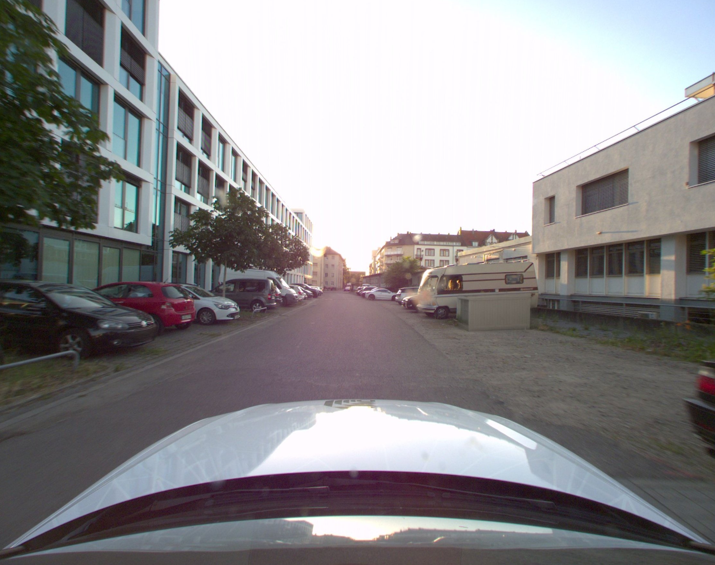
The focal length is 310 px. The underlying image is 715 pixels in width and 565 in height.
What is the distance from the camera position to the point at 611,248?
760 inches

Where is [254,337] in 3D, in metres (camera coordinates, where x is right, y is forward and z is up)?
(-3.12, 9.33, -1.63)

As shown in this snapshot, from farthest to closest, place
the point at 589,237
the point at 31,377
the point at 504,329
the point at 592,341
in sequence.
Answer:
the point at 589,237 → the point at 504,329 → the point at 592,341 → the point at 31,377

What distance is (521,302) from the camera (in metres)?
12.5

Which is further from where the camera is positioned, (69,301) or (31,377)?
(69,301)

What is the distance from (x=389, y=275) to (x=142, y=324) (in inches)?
1352

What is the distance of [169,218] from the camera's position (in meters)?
18.6

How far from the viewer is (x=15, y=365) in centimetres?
400

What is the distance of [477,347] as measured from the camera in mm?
8287

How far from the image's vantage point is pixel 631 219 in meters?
14.9

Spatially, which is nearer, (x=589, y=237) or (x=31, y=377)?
(x=31, y=377)

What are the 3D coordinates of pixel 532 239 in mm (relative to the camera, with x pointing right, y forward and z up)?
(11595, 21266, 2824)

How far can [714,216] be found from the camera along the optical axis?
11.8 metres

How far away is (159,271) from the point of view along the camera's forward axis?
72.4ft

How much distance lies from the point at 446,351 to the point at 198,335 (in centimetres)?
699

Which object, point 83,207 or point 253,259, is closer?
point 83,207

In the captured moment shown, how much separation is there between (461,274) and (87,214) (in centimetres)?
1368

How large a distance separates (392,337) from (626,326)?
8.42 metres

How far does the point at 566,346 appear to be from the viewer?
27.9 ft

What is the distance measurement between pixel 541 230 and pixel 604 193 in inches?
165

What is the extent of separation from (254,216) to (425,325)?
29.6 ft

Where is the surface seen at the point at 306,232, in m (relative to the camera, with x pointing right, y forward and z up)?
(-11.62, 69.93, 11.03)

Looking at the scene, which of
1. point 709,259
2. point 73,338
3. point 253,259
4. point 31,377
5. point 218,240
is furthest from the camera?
point 218,240
